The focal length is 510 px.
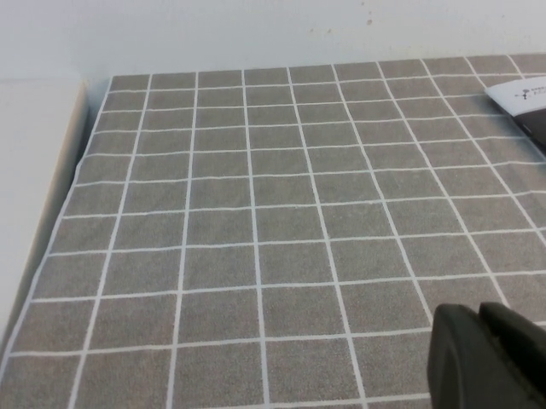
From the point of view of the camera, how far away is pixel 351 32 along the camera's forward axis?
58.5 cm

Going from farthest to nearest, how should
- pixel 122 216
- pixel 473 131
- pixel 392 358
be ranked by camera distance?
pixel 473 131
pixel 122 216
pixel 392 358

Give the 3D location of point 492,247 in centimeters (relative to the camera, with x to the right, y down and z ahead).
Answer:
(15.4, 2.5, 35.9)

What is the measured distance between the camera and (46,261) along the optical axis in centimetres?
34.9

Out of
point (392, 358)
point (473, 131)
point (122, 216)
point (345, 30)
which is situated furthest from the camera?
point (345, 30)

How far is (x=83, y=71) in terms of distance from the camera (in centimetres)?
58.1

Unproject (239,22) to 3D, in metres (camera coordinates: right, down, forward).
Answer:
(-0.033, -0.207, 0.564)

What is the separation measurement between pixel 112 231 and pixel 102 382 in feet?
0.41

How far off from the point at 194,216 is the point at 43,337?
0.437 feet

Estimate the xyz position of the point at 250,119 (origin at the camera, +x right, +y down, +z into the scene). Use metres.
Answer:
(-0.019, -0.092, 0.508)

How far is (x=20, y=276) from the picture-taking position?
0.34 metres

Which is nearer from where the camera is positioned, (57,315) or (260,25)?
(57,315)

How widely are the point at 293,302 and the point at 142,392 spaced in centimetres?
10.1

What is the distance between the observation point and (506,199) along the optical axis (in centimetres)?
40.3

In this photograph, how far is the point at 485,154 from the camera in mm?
455

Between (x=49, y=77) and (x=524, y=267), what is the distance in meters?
0.51

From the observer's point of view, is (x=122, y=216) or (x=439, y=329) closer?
(x=439, y=329)

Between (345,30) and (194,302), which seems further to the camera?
(345,30)

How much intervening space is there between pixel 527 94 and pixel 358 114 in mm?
166

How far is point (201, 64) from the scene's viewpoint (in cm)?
59.0

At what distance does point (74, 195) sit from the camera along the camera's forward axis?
1.334 ft

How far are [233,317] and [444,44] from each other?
0.46 m

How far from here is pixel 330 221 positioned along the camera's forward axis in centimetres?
38.1
